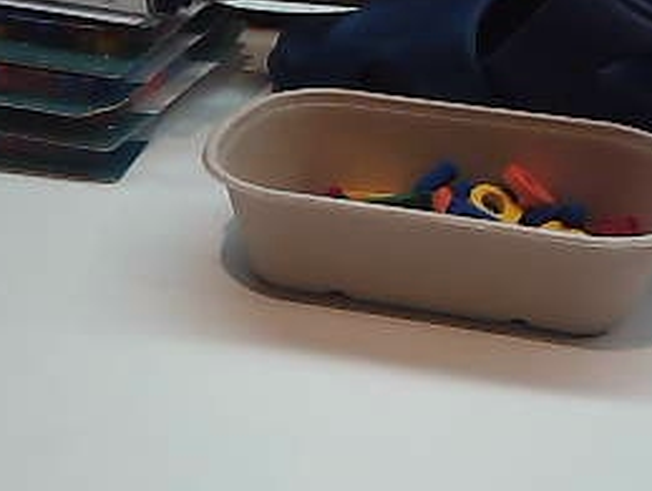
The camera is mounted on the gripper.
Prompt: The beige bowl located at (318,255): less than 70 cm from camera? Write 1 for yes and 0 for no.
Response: 1

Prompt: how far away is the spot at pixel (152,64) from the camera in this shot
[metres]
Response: 0.567 m from the camera.

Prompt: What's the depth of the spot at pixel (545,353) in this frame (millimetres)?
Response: 413 mm or so.

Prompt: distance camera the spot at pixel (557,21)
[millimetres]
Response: 498 mm or so.

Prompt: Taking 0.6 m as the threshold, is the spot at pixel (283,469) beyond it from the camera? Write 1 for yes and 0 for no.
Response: 0

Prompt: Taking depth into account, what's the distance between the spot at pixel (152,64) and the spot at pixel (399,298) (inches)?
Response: I get 8.2 in.

